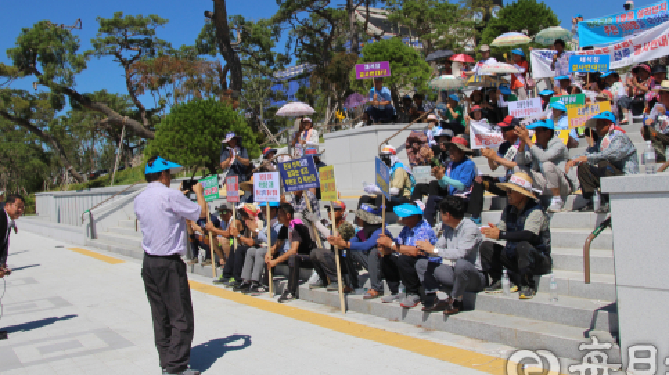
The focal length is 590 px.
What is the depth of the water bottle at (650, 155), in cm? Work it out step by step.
Opposite edges: (646, 140), (651, 174)
Real span ≈ 33.0 cm
Span in the image = √((651 - 646)² + (174 - 140)²) = 34 px
Depth = focal length × real span / span in the image = 590 × 33.0 / 34 = 572.6 cm
